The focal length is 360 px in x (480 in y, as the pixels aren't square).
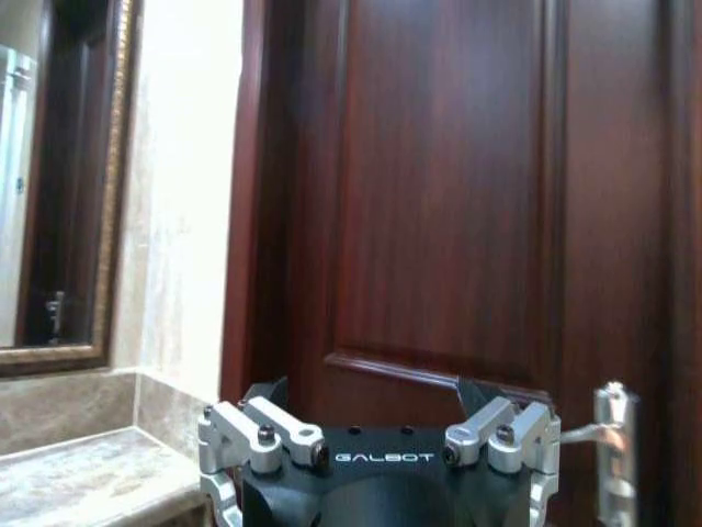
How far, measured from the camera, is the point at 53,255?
163.8cm

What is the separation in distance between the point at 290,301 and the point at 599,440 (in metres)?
0.602

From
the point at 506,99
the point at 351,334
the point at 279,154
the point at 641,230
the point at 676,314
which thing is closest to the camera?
the point at 676,314

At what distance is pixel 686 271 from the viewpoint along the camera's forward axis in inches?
14.77

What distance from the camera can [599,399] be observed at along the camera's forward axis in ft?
1.545

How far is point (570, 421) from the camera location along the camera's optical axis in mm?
494

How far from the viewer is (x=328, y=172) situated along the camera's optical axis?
2.582 ft

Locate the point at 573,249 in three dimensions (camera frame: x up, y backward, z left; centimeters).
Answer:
(2.1, -50.8, -31.7)

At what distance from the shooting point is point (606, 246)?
0.485 metres

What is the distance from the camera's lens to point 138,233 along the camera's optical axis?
100.0 cm

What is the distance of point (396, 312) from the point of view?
0.666 m

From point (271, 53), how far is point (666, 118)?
2.299 ft

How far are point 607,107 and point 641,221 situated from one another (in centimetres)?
12.9

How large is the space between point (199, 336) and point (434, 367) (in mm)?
564

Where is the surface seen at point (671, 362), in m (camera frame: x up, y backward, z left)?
(-0.081, -0.404, -0.367)

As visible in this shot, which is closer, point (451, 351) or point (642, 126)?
point (642, 126)

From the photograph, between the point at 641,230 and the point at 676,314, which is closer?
the point at 676,314

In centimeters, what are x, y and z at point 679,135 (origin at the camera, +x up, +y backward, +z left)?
(11.3, -39.9, -37.0)

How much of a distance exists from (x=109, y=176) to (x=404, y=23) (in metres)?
0.761

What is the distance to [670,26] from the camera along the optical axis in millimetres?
439

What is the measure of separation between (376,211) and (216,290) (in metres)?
0.406

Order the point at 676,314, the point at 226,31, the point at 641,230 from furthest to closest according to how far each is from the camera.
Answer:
the point at 226,31
the point at 641,230
the point at 676,314

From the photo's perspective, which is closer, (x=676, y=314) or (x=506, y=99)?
(x=676, y=314)
